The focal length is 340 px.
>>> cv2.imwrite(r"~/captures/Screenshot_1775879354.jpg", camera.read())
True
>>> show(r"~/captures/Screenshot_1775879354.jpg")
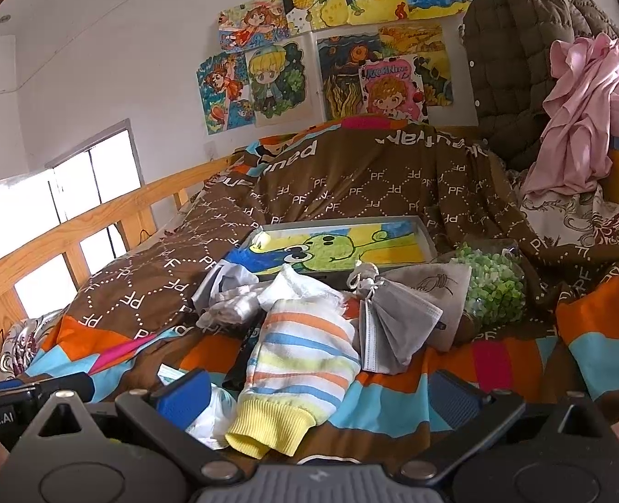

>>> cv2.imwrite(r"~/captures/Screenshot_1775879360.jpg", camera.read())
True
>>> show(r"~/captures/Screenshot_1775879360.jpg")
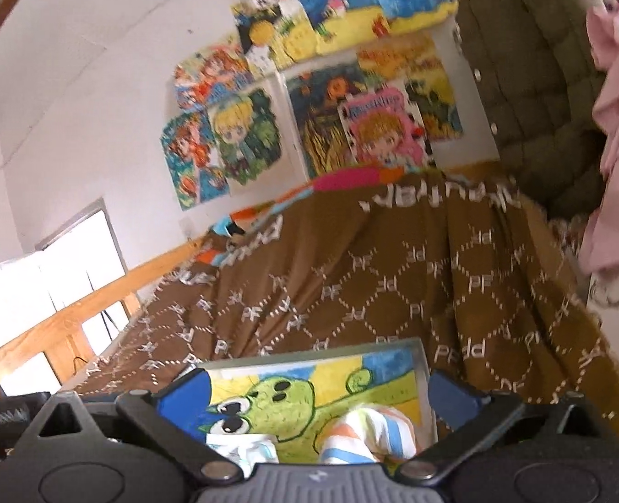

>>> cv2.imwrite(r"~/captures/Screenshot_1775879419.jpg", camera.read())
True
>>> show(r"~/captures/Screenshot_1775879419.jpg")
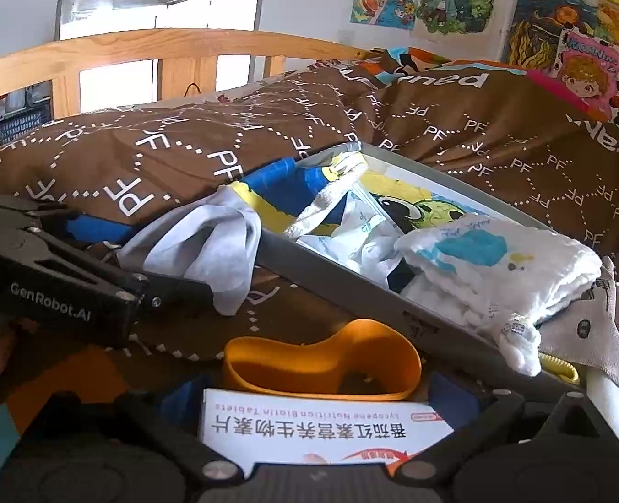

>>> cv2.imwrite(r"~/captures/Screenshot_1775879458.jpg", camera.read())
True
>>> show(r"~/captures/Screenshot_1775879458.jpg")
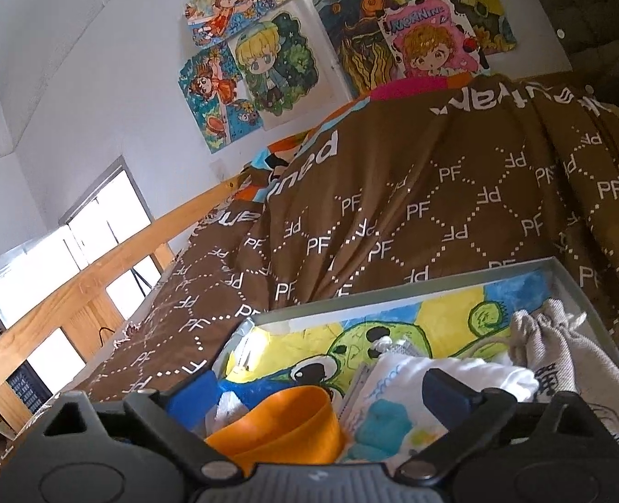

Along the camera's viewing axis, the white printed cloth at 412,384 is 184 millimeters out.
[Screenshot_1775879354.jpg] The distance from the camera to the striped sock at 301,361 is 317 millimeters.
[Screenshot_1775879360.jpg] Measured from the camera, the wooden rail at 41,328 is 512 millimeters away.
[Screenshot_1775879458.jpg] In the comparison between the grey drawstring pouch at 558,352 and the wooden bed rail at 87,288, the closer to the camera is the grey drawstring pouch.
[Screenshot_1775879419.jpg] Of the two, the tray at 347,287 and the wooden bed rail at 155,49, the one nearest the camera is the tray.
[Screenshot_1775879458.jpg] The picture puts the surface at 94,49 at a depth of 1147 millimeters.
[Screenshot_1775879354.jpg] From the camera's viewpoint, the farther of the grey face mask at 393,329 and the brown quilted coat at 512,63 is the brown quilted coat.
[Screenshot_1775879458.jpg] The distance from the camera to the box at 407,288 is 333 millimeters.
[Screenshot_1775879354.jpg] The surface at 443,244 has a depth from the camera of 579 millimeters.
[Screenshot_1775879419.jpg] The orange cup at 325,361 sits 157 millimeters from the camera.
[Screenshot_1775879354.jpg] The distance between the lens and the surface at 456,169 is 753 millimeters.
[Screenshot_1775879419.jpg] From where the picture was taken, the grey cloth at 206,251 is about 190 millimeters away.
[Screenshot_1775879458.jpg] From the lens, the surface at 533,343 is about 153 millimeters away.
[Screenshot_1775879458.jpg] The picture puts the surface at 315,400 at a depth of 199 millimeters.
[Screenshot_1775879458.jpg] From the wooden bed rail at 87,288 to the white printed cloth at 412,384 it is 562 millimeters.
